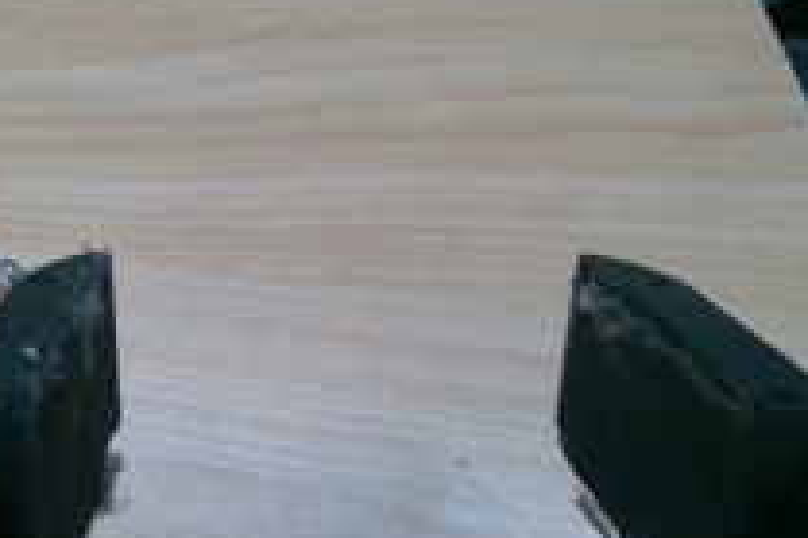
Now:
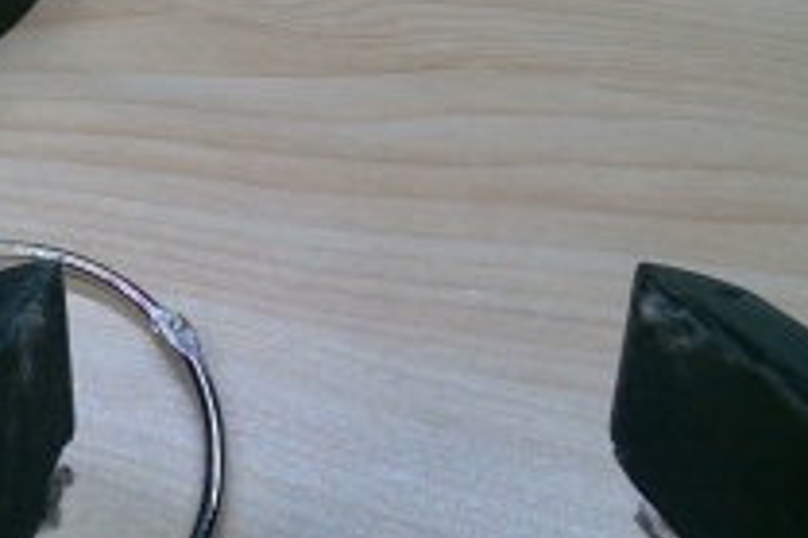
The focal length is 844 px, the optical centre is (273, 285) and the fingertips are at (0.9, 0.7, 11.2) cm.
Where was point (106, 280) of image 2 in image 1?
out of view
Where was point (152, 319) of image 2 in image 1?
out of view
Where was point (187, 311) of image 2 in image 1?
[21, 260]
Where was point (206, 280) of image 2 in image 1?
[41, 235]
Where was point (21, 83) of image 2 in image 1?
out of view
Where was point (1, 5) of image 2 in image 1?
out of view
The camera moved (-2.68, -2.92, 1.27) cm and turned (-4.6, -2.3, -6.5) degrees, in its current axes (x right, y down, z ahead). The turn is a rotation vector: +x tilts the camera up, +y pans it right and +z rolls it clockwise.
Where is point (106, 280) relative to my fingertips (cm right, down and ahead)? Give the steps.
In image 1: out of view, so can't triangulate
Depth by eye ~ 16.3 cm
Right of the camera = (x - centre x) * depth / focal length = (106 - 273) * 16.3 / 844 = -3.2 cm
Down from the camera = (y - centre y) * depth / focal length = (280 - 285) * 16.3 / 844 = -0.1 cm
From the fingertips = (right, down, depth) - fingertips = (-3.2, -0.1, 16.3) - (0.9, 0.7, 11.2) = (-4.1, -0.8, 5.1) cm
Would the fingertips close on that exact spot? no
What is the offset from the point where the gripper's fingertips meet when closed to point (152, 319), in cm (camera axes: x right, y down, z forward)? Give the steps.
In image 1: out of view, so can't triangulate
Depth by eye ~ 15.7 cm
Right of the camera = (x - centre x) * depth / focal length = (152 - 273) * 15.7 / 844 = -2.3 cm
Down from the camera = (y - centre y) * depth / focal length = (319 - 285) * 15.7 / 844 = 0.6 cm
From the fingertips = (right, down, depth) - fingertips = (-2.3, 0.6, 15.7) - (0.9, 0.7, 11.2) = (-3.2, -0.1, 4.5) cm
Would the fingertips close on that exact spot? no
